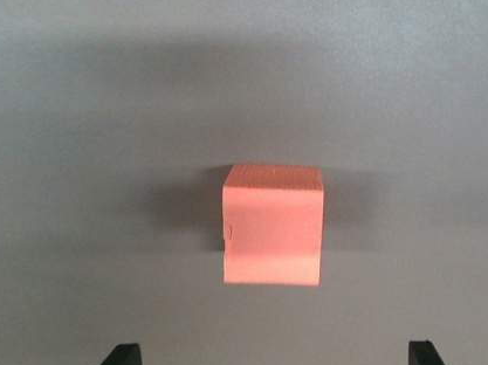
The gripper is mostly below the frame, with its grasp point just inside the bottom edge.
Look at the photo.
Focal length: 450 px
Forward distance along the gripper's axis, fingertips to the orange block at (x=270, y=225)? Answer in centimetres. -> 11.3 cm
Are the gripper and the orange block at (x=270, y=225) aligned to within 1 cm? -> No
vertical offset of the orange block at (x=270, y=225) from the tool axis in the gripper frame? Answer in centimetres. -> Up: 2.3 cm
